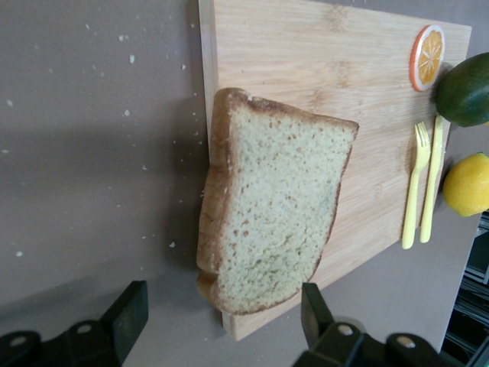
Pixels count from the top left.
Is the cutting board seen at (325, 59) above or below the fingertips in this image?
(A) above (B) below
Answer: A
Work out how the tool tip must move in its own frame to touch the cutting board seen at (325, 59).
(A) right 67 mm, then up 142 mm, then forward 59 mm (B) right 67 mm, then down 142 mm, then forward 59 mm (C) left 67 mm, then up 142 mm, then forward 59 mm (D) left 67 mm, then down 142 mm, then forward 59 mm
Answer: A
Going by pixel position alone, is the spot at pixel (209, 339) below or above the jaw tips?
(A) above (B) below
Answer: B
